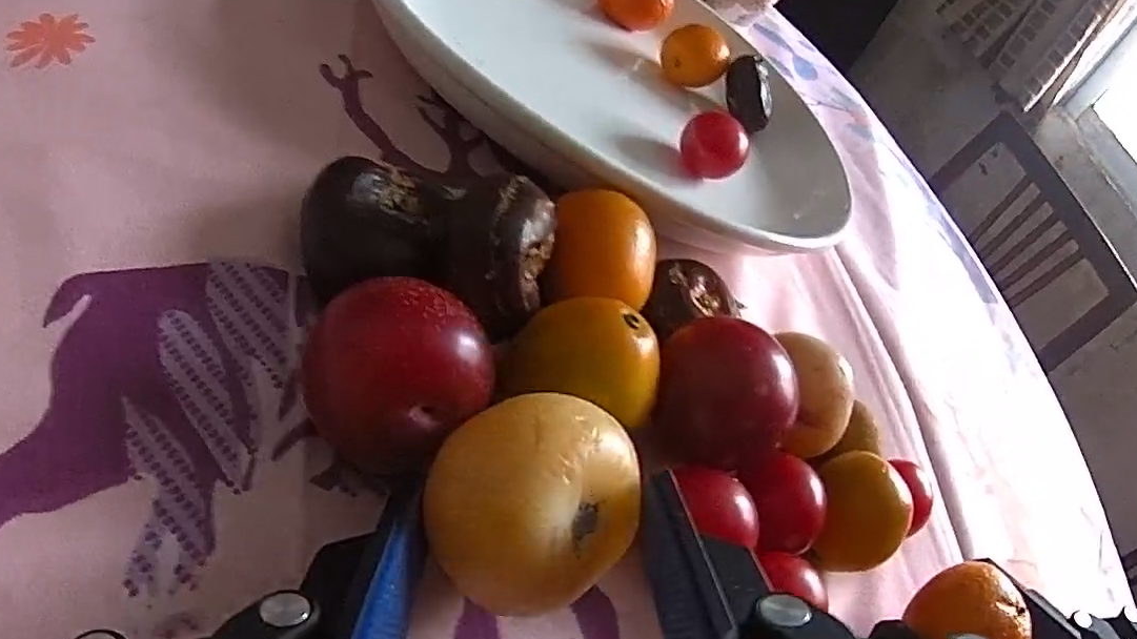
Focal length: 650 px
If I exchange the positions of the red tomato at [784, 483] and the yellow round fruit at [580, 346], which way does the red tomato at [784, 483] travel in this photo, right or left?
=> Left
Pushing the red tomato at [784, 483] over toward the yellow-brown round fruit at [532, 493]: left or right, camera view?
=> Left
